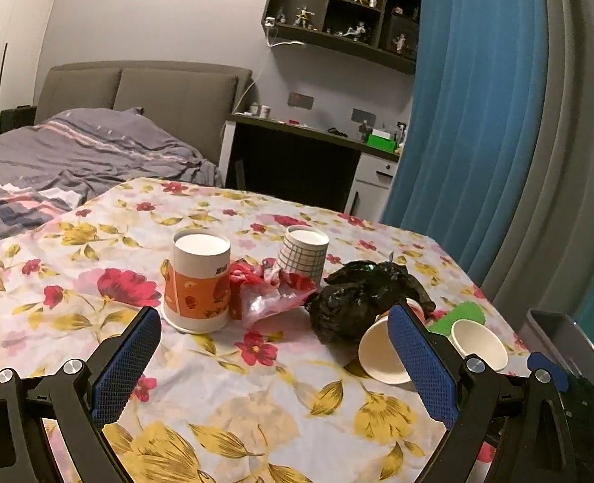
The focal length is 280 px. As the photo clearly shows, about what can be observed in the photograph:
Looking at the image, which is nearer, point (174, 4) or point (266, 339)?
point (266, 339)

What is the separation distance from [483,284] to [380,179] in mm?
907

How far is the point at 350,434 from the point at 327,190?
4.855 ft

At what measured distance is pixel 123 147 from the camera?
1237mm

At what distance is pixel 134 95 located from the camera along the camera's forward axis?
1441mm

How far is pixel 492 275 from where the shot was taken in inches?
23.83

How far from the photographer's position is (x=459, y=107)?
86.0cm

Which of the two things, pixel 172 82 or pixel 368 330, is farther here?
pixel 172 82

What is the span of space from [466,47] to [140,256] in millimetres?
1269

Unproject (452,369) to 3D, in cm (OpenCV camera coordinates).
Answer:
(4.7, 3.8, 6.9)

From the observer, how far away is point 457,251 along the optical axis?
2.602 ft

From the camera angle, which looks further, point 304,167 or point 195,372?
point 304,167

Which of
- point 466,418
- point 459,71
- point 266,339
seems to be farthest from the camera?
point 459,71

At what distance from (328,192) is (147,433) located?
5.031 ft

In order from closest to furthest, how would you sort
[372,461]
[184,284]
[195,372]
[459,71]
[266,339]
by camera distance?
1. [372,461]
2. [195,372]
3. [184,284]
4. [266,339]
5. [459,71]

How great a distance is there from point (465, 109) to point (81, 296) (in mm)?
1160

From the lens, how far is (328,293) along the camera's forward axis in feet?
0.860

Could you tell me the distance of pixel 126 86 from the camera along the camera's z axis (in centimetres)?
143.1

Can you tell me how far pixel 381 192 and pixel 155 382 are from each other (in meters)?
1.443

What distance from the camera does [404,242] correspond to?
624 millimetres

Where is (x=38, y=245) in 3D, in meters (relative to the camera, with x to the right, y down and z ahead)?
(-0.344, 0.009, 0.257)

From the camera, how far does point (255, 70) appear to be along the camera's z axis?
1.648m

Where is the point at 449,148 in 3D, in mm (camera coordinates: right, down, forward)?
(595, -350, 927)
